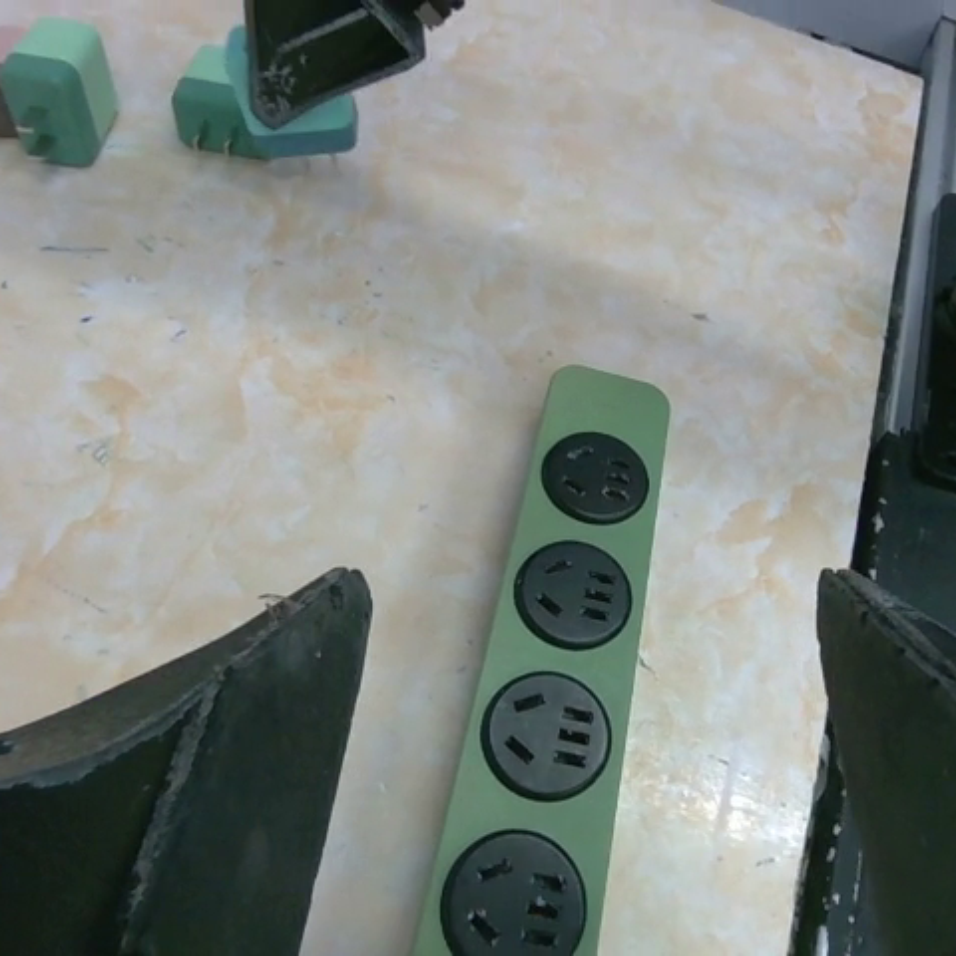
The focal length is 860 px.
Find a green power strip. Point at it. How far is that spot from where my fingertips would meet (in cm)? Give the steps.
Where the fingertips would meet: at (589, 590), depth ≈ 14.9 cm
Green power strip: at (514, 901), depth ≈ 21.5 cm
Forward = object depth - fingertip depth = 21.5 - 14.9 = 6.6 cm
Right of the fingertips ≈ -1.9 cm
Down from the fingertips ≈ 8.7 cm
Distance = √(forward² + right² + down²) = √(6.6² + (-1.9)² + 8.7²) = 11.1 cm
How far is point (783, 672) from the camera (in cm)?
29.9
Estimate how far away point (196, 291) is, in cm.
34.1
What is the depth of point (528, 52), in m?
0.480
